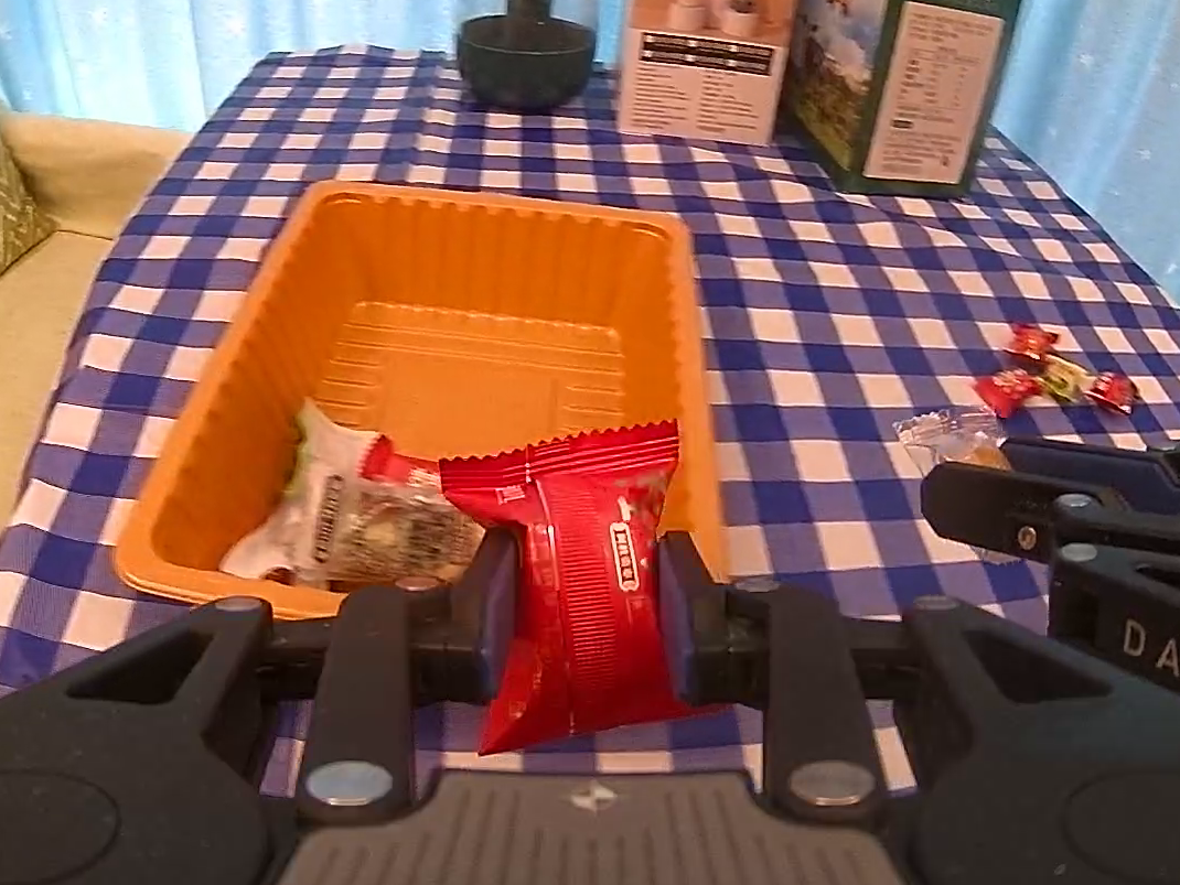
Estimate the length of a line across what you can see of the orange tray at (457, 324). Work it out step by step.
Actual size ≈ 22.4 cm
Edge pixels: (179, 414), (702, 359)
Size in pixels = √((702 - 179)² + (414 - 359)²) = 526 px
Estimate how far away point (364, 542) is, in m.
0.308
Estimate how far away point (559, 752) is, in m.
0.277
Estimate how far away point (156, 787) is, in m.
0.054
